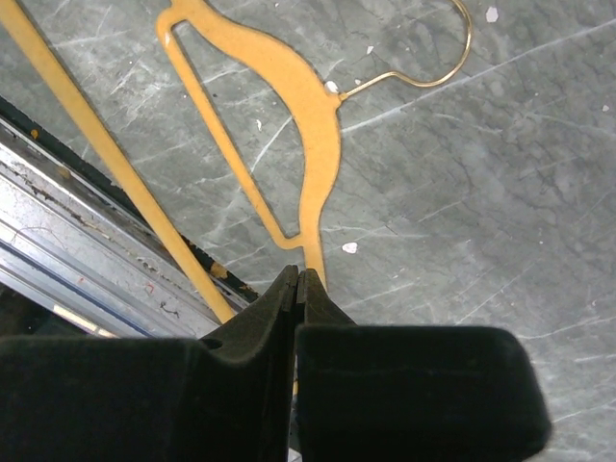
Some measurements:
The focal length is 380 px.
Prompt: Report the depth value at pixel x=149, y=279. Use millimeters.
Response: 264mm

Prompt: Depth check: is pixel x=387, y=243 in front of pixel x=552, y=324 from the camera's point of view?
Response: Yes

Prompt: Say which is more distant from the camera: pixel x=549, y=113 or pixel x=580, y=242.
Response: Pixel x=580, y=242

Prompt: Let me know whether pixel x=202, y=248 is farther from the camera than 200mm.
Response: Yes

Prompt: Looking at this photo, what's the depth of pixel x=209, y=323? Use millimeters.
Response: 285mm

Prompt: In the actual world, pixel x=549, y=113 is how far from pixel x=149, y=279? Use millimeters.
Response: 284mm

